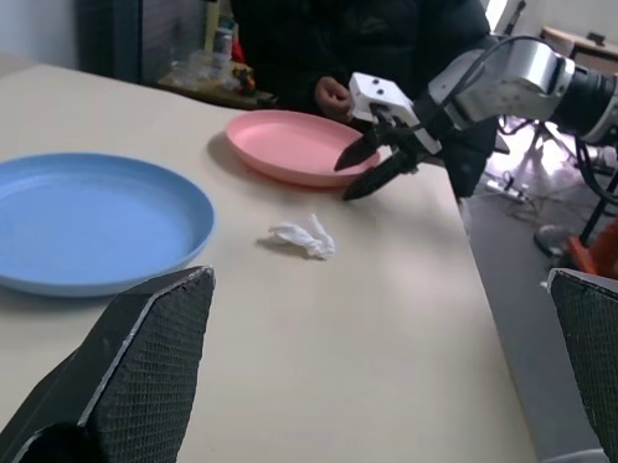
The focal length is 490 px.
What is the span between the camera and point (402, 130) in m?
0.494

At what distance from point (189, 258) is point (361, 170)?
0.266 metres

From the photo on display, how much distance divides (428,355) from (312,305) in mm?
94

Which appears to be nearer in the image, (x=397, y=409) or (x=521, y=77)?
(x=397, y=409)

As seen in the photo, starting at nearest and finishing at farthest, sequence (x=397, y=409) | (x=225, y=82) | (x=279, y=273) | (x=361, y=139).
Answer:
(x=397, y=409)
(x=279, y=273)
(x=361, y=139)
(x=225, y=82)

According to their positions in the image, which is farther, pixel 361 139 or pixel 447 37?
pixel 447 37

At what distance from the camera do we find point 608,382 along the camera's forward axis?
7.9cm

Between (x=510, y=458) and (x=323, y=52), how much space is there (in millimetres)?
778

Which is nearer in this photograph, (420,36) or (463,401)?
(463,401)

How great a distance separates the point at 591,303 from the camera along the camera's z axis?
8.3cm

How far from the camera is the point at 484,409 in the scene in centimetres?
31.8

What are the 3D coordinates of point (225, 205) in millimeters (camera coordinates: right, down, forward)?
(-80, -24, 475)

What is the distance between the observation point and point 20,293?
0.327 metres

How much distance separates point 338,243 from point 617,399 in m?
0.383

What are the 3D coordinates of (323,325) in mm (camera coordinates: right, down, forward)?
(11, 69, 356)

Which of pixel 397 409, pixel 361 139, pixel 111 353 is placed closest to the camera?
pixel 111 353

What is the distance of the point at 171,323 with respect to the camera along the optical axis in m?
0.082

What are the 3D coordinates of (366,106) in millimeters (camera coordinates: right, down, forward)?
(57, -124, 483)

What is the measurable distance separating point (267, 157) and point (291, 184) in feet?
0.209

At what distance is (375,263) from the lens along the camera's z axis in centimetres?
44.0

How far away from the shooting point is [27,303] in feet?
1.053

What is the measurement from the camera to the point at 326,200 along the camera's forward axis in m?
0.528

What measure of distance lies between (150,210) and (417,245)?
25.3 cm
